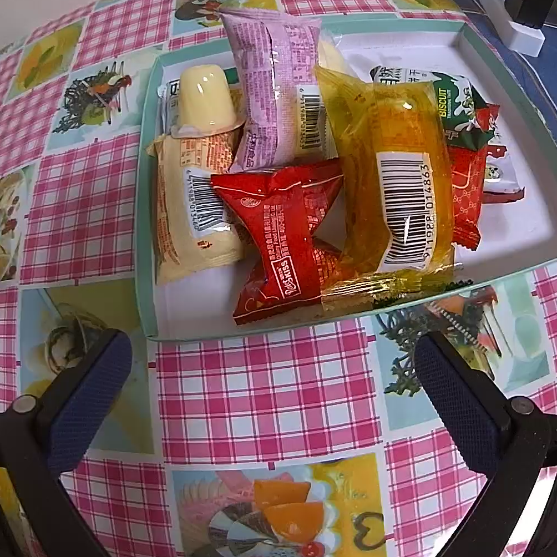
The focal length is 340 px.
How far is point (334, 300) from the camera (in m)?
0.140
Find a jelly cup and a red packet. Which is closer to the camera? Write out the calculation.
Jelly cup: pixel (206, 105), depth ≈ 17.9 cm
Red packet: pixel (287, 229), depth ≈ 14.8 cm
Depths: 14.8 < 17.9
Closer to the camera: red packet
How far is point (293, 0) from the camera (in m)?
0.307
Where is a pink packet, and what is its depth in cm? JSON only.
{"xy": [276, 91], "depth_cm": 16.7}
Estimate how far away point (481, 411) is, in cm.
6.2
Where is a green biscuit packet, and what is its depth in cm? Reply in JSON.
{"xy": [453, 107], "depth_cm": 15.7}
